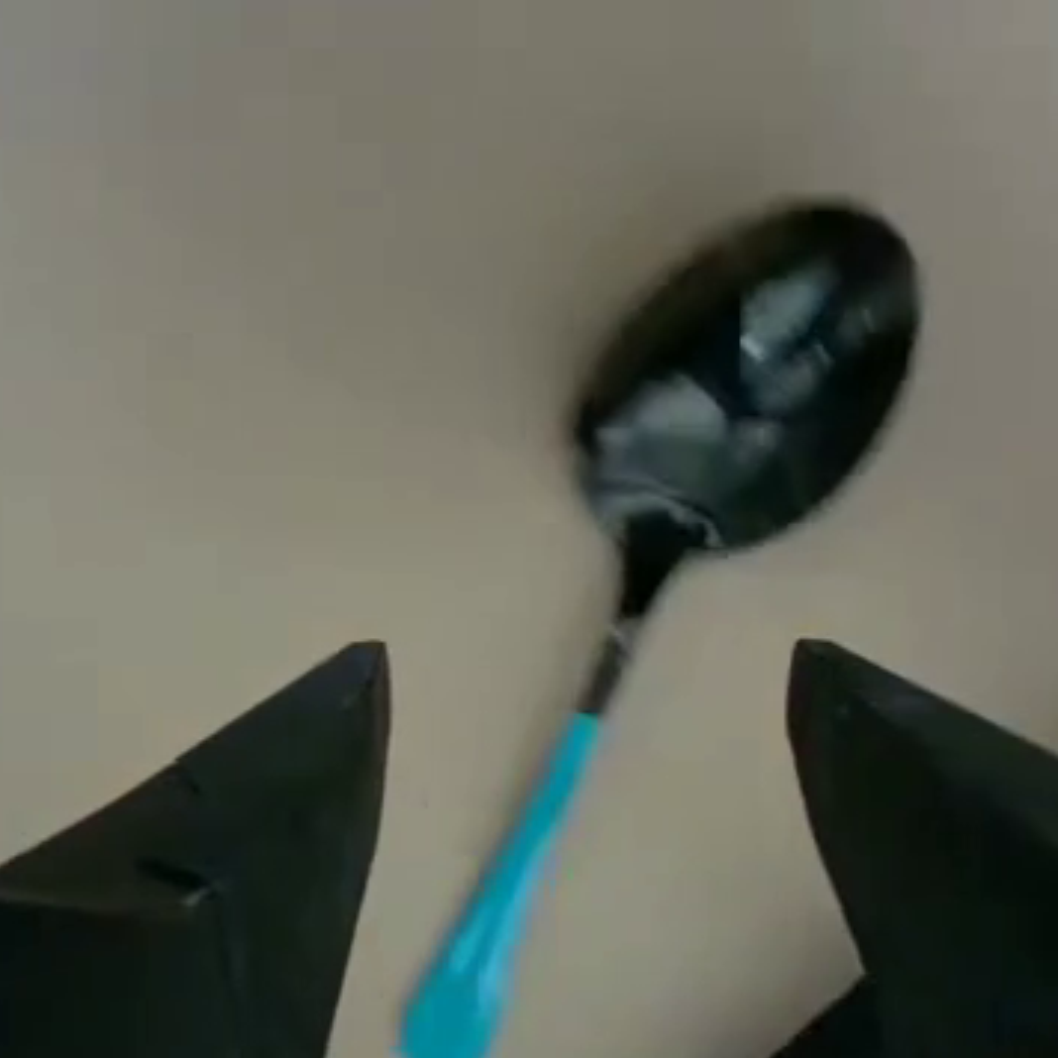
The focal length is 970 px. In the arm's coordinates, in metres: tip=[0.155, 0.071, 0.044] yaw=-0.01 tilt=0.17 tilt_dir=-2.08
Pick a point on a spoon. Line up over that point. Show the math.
Spoon: pixel (753, 370)
Spot straight below the gripper: (614, 528)
Gap right in the image ≈ 0.016 m
Gap up in the image ≈ 0.027 m
Image right, in the arm's axes = (cos(yaw), sin(yaw)) = (cos(-0.01), sin(-0.01)) = (1.000, -0.010)
Image up, in the arm's axes = (-sin(yaw), cos(yaw)) = (0.010, 1.000)
Move = gap right · image right + gap up · image up = 0.016 · (1.000, -0.010) + 0.027 · (0.010, 1.000) = (0.016, 0.027) m
Goal = tip + move = (0.155, 0.071) + (0.016, 0.027) = (0.171, 0.098) m
Length of the move = √(0.016² + 0.027²) = 0.031 m
Lined up to begin with (within 0.02 m)? 0.031 ≥ 0.02, so no
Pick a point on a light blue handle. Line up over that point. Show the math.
Light blue handle: pixel (456, 1008)
Spot straight below the gripper: (614, 528)
Gap right in the image ≈ -0.029 m
Gap up in the image ≈ -0.126 m
Image right, in the arm's axes = (cos(yaw), sin(yaw)) = (cos(-0.01), sin(-0.01)) = (1.000, -0.010)
Image up, in the arm's axes = (-sin(yaw), cos(yaw)) = (0.010, 1.000)
Move = gap right · image right + gap up · image up = -0.029 · (1.000, -0.010) + (-0.126) · (0.010, 1.000) = (-0.030, -0.126) m
Goal = tip + move = (0.155, 0.071) + (-0.030, -0.126) = (0.125, -0.055) m
Length of the move = √((-0.030)² + (-0.126)²) = 0.130 m
Lined up to begin with (within 0.02 m)? 0.130 ≥ 0.02, so no
